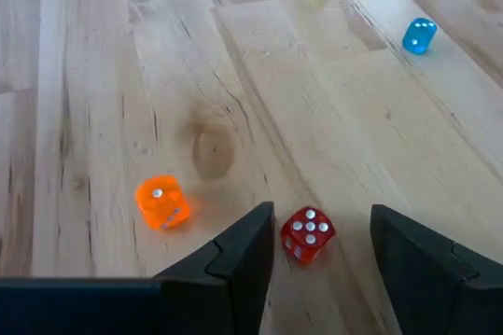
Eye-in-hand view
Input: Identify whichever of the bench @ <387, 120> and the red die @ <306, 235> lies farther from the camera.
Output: the bench
